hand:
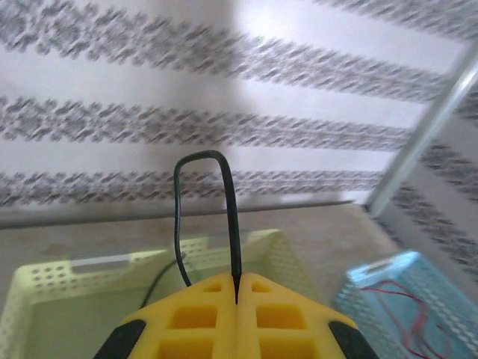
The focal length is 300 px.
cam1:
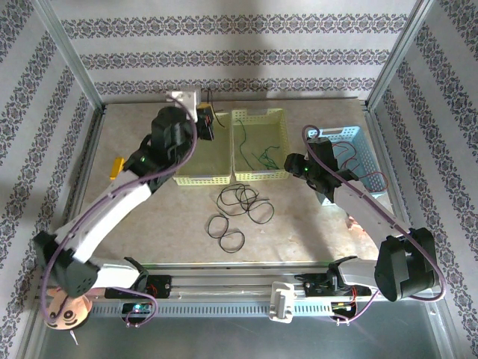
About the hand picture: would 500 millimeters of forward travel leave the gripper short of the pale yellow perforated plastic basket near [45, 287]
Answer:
no
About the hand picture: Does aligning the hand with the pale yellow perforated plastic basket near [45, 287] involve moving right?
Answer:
no
